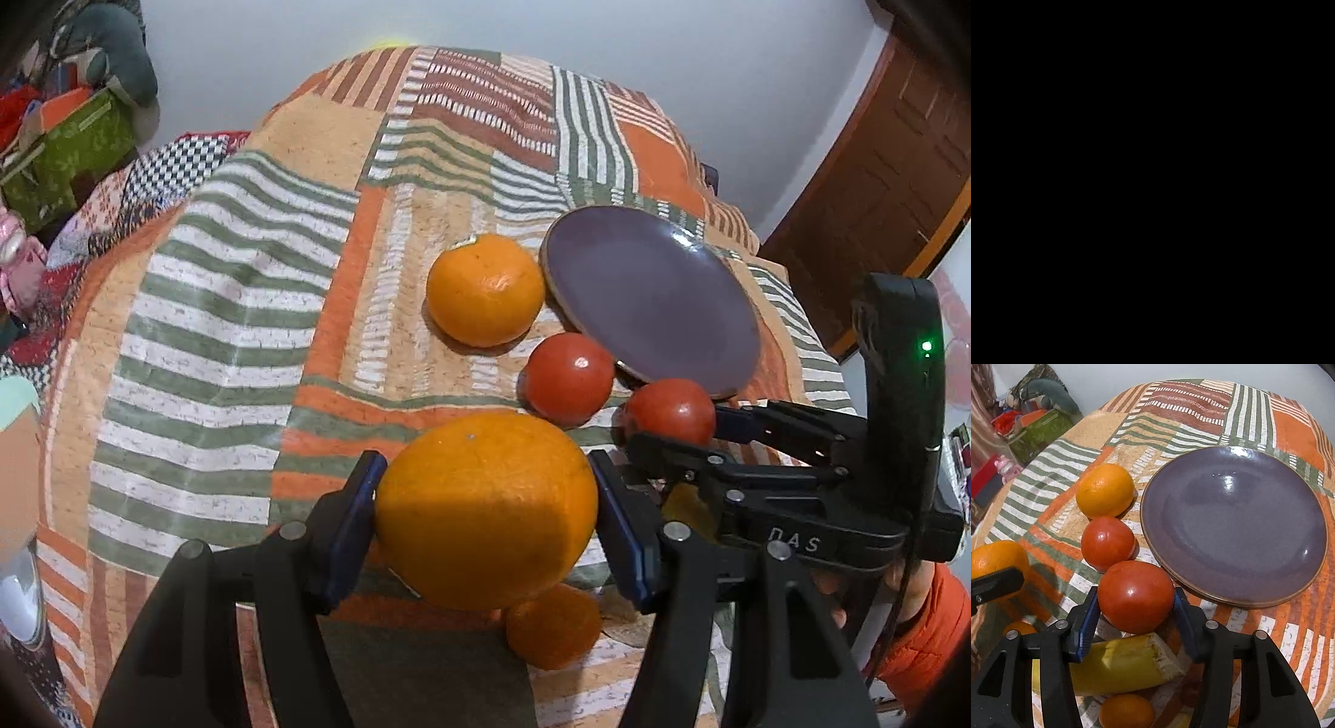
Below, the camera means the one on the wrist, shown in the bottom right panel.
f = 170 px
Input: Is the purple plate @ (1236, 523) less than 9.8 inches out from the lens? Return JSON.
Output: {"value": true}
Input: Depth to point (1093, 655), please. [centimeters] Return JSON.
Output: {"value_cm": 8.2}
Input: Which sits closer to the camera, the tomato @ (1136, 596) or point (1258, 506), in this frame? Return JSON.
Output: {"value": "tomato @ (1136, 596)"}
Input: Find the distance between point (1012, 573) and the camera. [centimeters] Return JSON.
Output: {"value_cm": 8.7}
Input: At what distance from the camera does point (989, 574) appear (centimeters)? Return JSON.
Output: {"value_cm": 7.4}
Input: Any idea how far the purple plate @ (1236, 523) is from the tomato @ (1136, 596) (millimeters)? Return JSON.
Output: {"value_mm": 112}
